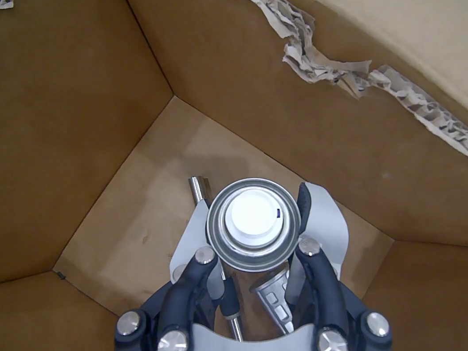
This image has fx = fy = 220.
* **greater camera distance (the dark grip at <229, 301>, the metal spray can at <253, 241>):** the dark grip
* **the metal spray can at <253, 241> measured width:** 44 mm
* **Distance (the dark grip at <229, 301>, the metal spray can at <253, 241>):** 121 mm
